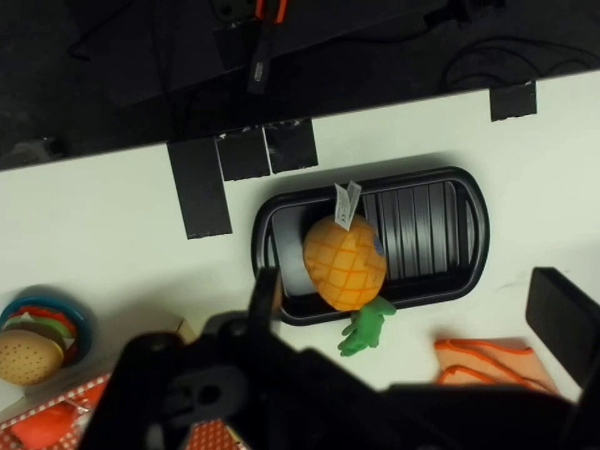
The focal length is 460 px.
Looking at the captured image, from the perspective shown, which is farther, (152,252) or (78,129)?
(78,129)

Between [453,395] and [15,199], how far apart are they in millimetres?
523

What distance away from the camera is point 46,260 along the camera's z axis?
0.515 meters

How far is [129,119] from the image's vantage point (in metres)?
1.269

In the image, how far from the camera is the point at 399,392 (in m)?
0.094

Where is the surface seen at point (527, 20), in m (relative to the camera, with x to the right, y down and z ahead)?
(0.614, -0.553, 1.227)

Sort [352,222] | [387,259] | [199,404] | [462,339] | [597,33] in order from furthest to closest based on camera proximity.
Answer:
[597,33] → [462,339] → [387,259] → [352,222] → [199,404]

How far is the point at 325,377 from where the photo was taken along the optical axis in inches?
3.57

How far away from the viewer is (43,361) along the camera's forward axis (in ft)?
1.581

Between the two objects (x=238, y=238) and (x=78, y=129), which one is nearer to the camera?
(x=238, y=238)

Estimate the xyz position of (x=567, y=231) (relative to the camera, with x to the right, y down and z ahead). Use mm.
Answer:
(317, 8, 535)

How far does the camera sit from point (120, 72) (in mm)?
489

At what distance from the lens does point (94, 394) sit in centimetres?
54.0

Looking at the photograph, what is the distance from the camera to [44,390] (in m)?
0.535

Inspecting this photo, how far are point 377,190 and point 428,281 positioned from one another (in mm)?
132

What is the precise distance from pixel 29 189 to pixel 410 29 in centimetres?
105.2

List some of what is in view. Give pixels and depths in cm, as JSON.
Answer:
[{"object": "tray", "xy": [432, 293], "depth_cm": 51.5}, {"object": "plush", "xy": [346, 262], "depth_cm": 44.1}]

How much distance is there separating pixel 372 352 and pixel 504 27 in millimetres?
1064
